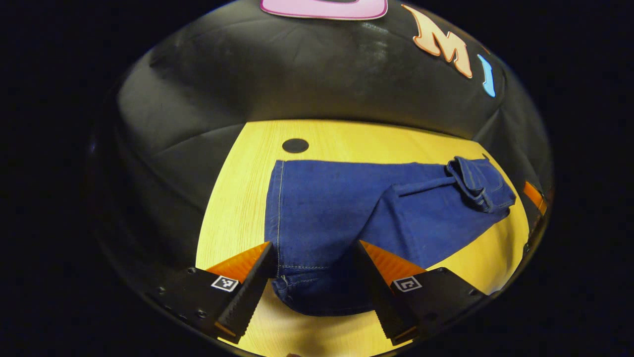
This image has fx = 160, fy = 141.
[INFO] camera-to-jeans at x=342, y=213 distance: 212 mm
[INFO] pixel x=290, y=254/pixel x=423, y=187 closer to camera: pixel x=290, y=254
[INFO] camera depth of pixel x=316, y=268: 156 mm
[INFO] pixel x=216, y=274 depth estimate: 69 mm
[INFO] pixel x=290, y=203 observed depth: 220 mm
